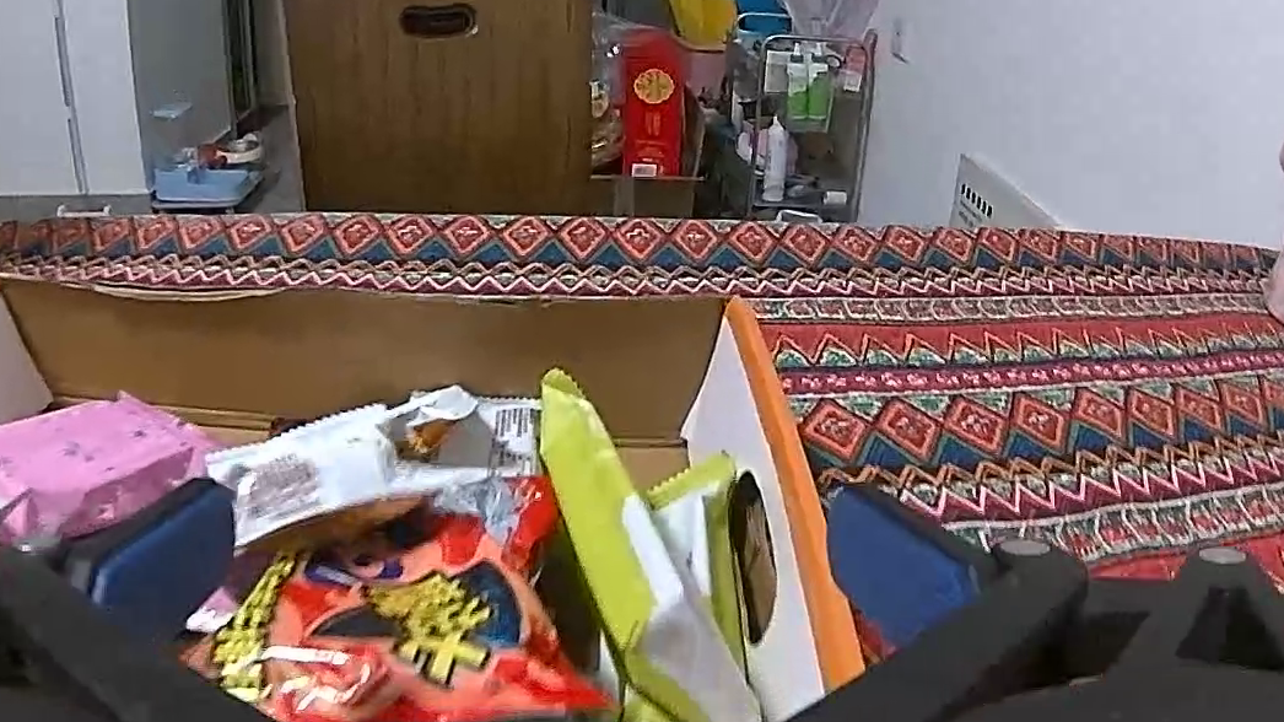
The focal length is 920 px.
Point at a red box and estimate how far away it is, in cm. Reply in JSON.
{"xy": [651, 60], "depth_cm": 187.7}
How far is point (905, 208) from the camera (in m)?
1.724
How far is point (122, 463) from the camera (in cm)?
26.8
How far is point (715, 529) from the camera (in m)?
0.271
